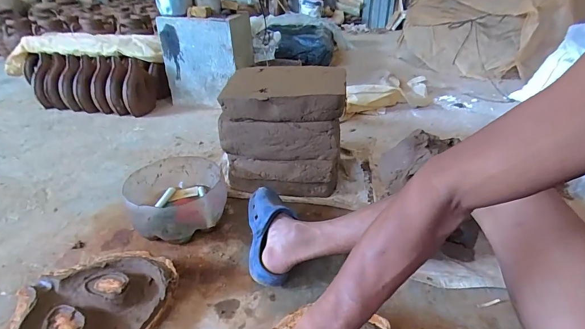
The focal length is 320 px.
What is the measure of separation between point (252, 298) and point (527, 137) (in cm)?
54.2

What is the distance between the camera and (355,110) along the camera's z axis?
1441 mm

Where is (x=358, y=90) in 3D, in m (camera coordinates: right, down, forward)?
(0.282, -0.316, 1.381)

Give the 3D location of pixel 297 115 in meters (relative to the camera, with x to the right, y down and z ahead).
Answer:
(0.011, -0.116, 0.764)

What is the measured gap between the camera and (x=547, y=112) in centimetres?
27.0

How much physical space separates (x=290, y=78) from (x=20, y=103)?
151.2cm

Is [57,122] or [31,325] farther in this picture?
[57,122]

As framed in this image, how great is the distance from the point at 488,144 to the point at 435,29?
207.9 centimetres

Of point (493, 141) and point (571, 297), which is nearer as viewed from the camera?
point (493, 141)

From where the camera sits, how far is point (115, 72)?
1.421 metres

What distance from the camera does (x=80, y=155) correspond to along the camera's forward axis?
113.1 cm

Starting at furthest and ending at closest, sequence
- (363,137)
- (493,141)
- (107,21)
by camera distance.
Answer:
(107,21) > (363,137) > (493,141)

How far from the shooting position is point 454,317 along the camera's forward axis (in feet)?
1.974

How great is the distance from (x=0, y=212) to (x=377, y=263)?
40.53 inches

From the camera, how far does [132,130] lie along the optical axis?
1342mm

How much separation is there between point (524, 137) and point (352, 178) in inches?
28.68

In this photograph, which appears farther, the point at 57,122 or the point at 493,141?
the point at 57,122

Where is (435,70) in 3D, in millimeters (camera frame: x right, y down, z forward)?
(905, -594, 2050)

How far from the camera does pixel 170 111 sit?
1.565 meters

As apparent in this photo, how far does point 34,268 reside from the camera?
2.261ft

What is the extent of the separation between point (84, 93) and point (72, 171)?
0.608 meters

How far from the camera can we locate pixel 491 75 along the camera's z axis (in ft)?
6.156

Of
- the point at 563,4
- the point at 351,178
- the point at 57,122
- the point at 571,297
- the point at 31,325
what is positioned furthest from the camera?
the point at 563,4
